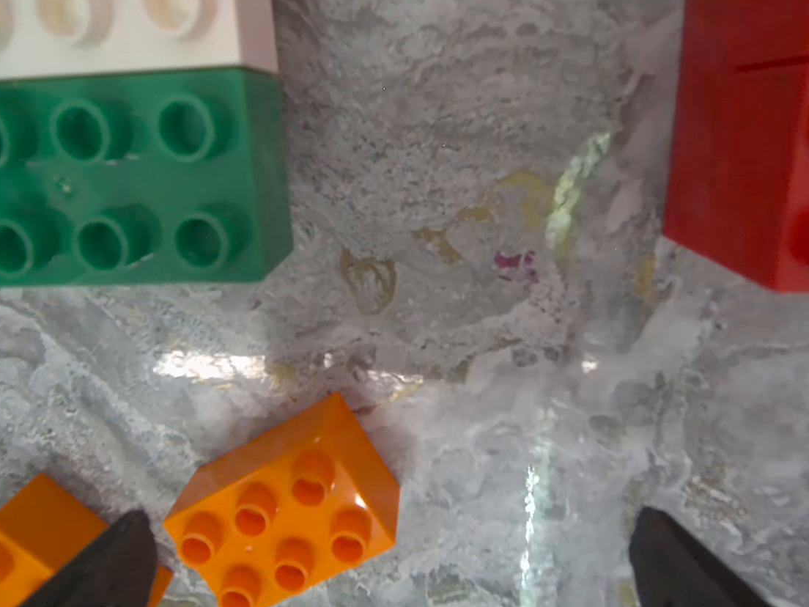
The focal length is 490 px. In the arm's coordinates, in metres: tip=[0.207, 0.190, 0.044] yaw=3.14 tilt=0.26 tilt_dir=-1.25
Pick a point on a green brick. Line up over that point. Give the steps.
Green brick: pixel (102, 180)
Going straight down, the gripper lands at: (402, 433)
Offset right in the image ≈ -0.047 m
Offset up in the image ≈ 0.064 m
Image right, in the arm's axes = (cos(yaw), sin(yaw)) = (cos(3.14), sin(3.14)) = (-1.000, 0.002)
Image up, in the arm's axes = (-sin(yaw), cos(yaw)) = (-0.002, -1.000)
Move = offset right × image right + offset up × image up = -0.047 × (-1.000, 0.002) + 0.064 × (-0.002, -1.000) = (0.047, -0.064) m
New position = tip + move = (0.207, 0.190) + (0.047, -0.064) = (0.254, 0.126) m
Length of the move = √(0.047² + (-0.064)²) = 0.079 m
Already lined up (within 0.02 m)? 0.079 ≥ 0.02, so no
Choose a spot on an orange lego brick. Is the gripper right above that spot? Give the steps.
Orange lego brick: pixel (287, 510)
Going straight down, the gripper lands at: (402, 433)
Offset right in the image ≈ -0.026 m
Offset up in the image ≈ -0.009 m
Image right, in the arm's axes = (cos(yaw), sin(yaw)) = (cos(3.14), sin(3.14)) = (-1.000, 0.002)
Image up, in the arm's axes = (-sin(yaw), cos(yaw)) = (-0.002, -1.000)
Move = offset right × image right + offset up × image up = -0.026 × (-1.000, 0.002) + (-0.009) × (-0.002, -1.000) = (0.026, 0.009) m
New position = tip + move = (0.207, 0.190) + (0.026, 0.009) = (0.233, 0.199) m
Length of the move = √(0.026² + 0.009²) = 0.028 m
Lined up (within 0.02 m)? 0.028 ≥ 0.02, so no
